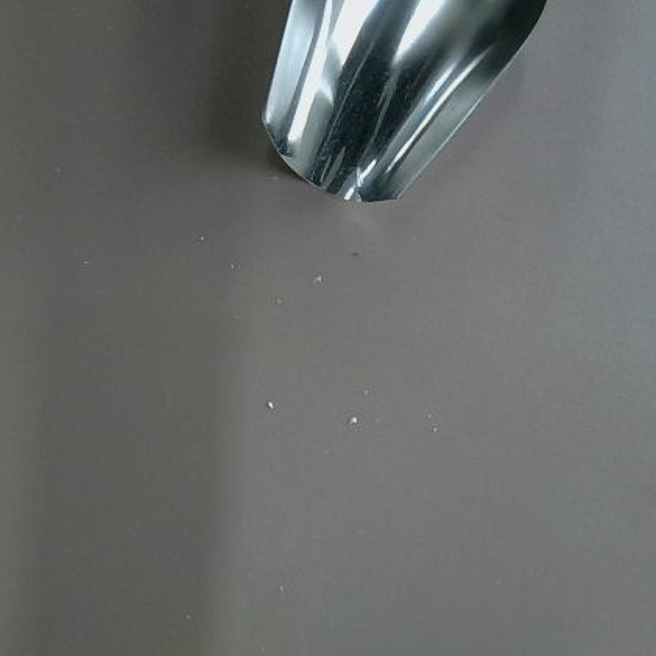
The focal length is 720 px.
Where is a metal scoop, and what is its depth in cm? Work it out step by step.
Position in the image: (402, 50)
Endpoints: (289, 7), (504, 71)
Size in the image = √((504 − 289)² + (71 − 7)²) = 224 px
Physical size ≈ 9.2 cm
Distance from the camera = focal length × physical size / size in the image = 720 × 9.2 / 224 = 29.6 cm
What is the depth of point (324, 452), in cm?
33.5
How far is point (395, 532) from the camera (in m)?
0.338
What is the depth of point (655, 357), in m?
0.333
